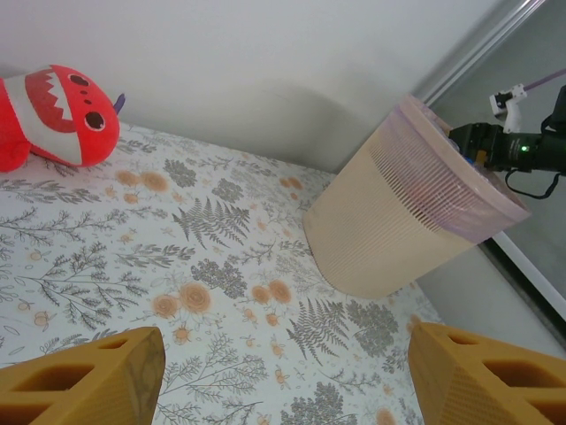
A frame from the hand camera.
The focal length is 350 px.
Compare the depth of the point at (302,12) and the point at (465,30); which is closer to the camera?

The point at (302,12).

The point at (304,199) — depth? A rough figure will do. Spell it out.

Thirty-one inches.

Is it the point at (429,406) or the point at (452,48) that's farther from the camera?

The point at (452,48).

